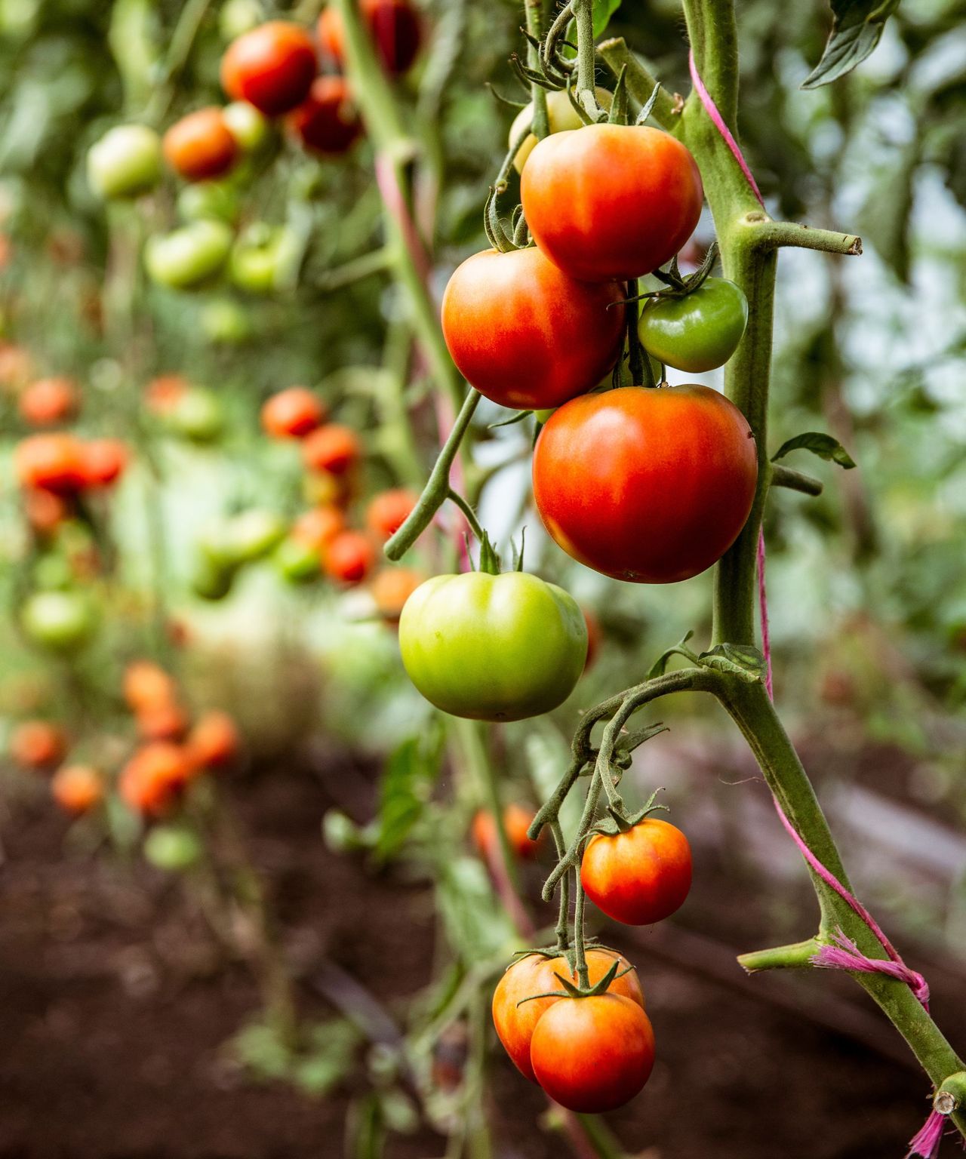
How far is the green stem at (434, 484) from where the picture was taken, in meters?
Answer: 0.527 m.
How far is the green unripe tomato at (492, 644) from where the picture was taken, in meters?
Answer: 0.529 m.
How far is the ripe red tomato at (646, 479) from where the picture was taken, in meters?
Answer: 0.496 m.
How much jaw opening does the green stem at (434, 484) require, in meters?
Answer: 0.008 m.
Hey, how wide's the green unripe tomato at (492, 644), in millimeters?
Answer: 65 mm.
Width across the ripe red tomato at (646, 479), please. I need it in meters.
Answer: 0.072 m.
